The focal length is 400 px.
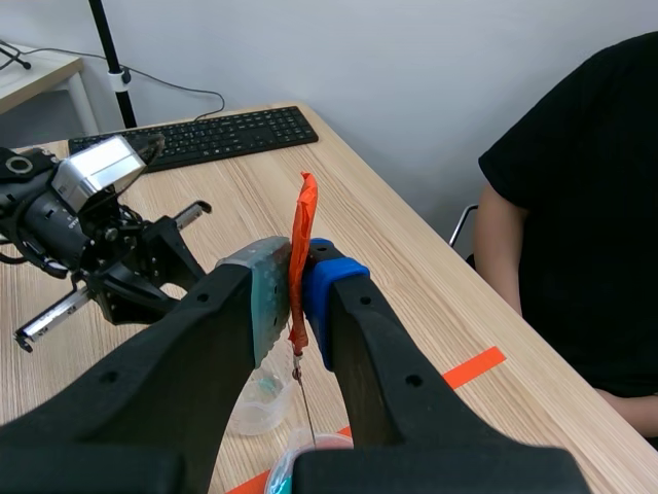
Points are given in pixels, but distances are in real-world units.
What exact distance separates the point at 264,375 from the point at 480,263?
43.6cm

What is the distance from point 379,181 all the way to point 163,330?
0.649m

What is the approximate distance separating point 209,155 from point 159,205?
0.133 m

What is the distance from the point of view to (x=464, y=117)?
2.748 ft

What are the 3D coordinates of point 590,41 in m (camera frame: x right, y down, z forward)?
(0.452, -0.360, 0.702)

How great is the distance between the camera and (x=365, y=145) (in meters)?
0.919

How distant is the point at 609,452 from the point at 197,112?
3.151 feet

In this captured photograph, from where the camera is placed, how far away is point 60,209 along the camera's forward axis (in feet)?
0.959

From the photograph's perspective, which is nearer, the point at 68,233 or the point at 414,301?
the point at 68,233

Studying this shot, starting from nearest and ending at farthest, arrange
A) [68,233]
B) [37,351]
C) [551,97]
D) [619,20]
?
1. [68,233]
2. [37,351]
3. [551,97]
4. [619,20]

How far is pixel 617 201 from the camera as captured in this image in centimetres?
53.0

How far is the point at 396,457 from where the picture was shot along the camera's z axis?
0.147 feet

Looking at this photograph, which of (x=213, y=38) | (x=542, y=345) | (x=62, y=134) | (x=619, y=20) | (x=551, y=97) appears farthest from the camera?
(x=62, y=134)

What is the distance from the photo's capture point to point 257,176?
0.681 meters

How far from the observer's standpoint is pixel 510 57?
740 millimetres

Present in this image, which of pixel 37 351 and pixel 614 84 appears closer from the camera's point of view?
pixel 37 351

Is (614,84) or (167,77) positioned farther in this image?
(167,77)

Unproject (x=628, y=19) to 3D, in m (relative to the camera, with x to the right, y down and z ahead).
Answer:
(0.495, -0.381, 0.670)

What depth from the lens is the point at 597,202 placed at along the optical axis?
21.63 inches

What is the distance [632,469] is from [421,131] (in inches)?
26.72

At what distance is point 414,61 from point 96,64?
2.353ft

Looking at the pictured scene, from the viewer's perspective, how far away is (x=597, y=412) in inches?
17.34

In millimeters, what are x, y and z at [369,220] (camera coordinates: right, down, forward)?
(53, -37, 628)
